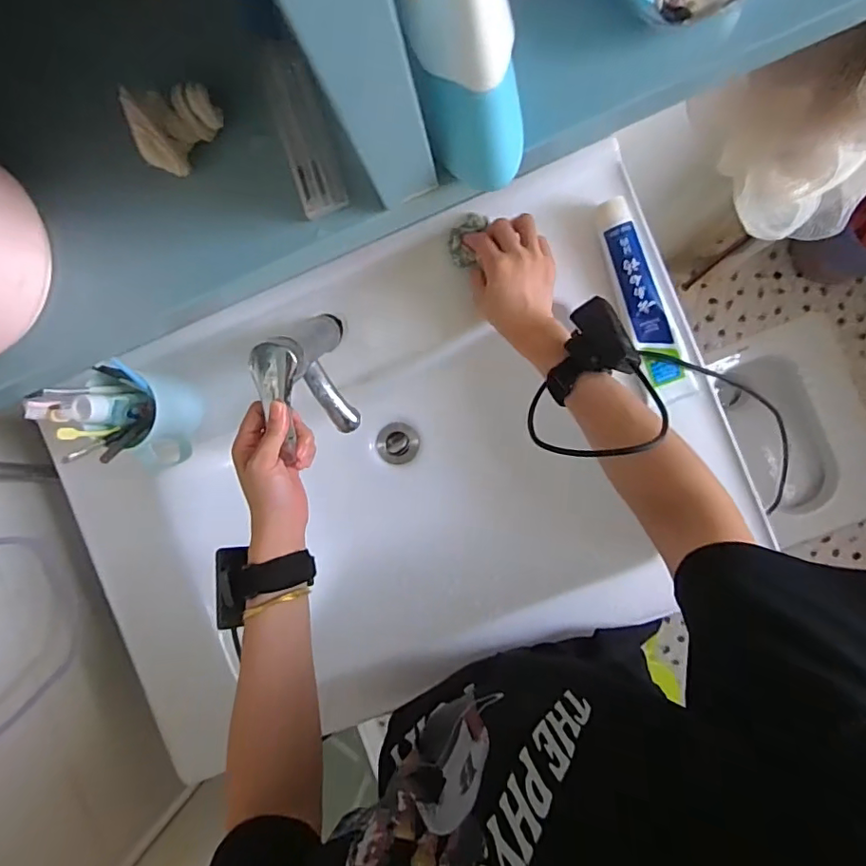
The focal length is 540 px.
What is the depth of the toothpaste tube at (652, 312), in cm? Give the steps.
Opposite edges: (604, 202), (678, 400)
Actual span ≈ 21.6 cm
Apparent span = sqrt((678 - 604)^2 + (400 - 202)^2) = 211 px
Depth = focal length * actual span / apparent span = 540 * 21.6 / 211 = 55.3 cm
